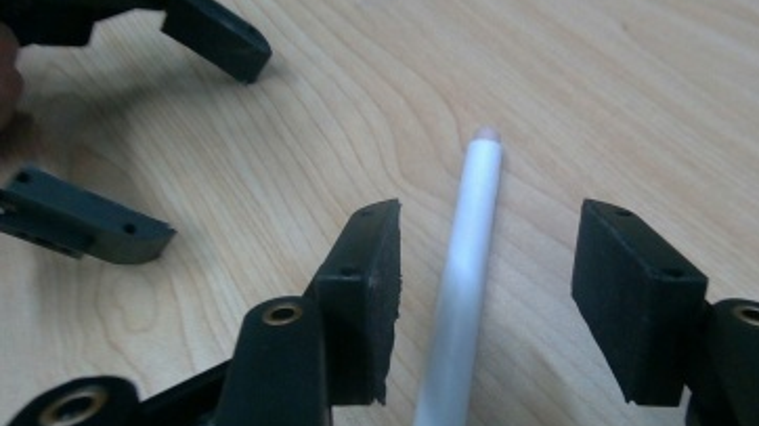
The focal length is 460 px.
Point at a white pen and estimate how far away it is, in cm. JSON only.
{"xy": [443, 403], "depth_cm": 10.9}
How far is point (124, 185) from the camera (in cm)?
17.1
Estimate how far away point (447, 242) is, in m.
0.149
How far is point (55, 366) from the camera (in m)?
0.130
